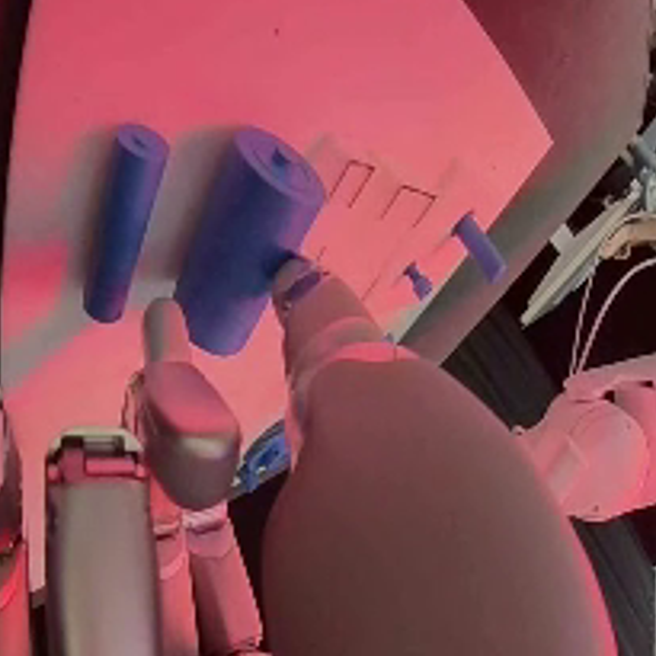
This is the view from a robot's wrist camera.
Give an estimate of the distance between the surface at (126, 113) and the surface at (603, 62). 377 millimetres
Tell me the distance from the viewpoint to the surface at (497, 4). 176 millimetres
Is the surface at (126, 113) at a shallower depth than the surface at (270, 449)? Yep
Depth-wise, the surface at (593, 104) or the surface at (587, 158): which comes first? The surface at (593, 104)
Which is nearest the camera out of the surface at (603, 62) and the surface at (539, 212)? The surface at (603, 62)
how far is the surface at (539, 212) from the surface at (497, 4) in real life 367 millimetres
